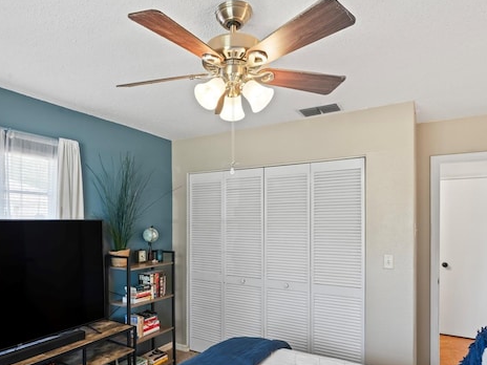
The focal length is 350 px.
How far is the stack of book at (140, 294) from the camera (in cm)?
327.1
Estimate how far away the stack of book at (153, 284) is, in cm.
346.4
